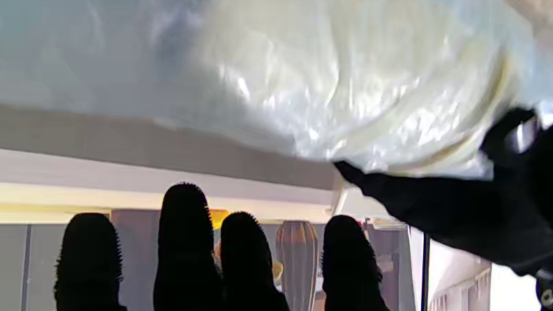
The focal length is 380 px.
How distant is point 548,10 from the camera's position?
206 mm

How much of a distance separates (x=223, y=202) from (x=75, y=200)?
220 mm

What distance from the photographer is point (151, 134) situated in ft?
1.611

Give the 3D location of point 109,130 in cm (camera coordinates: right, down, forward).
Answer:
(-19.7, -2.9, 44.5)

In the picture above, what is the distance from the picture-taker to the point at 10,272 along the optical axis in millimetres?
343

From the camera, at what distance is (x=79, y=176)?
406 millimetres

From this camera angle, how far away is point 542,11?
20.8cm

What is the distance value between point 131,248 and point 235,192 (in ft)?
0.646

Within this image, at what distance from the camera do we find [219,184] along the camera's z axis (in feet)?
1.874

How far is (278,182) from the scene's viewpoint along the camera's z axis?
70.0 centimetres

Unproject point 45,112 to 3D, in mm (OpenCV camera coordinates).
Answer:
(-241, -44, 391)

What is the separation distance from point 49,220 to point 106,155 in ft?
0.312

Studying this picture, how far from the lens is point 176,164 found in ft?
1.691

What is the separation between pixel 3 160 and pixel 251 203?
14.02 inches

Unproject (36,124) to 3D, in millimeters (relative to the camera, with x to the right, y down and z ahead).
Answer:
(-245, -32, 383)

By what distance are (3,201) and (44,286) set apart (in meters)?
0.092

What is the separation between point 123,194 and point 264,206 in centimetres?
26.6

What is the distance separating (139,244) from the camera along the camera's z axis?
0.448 metres
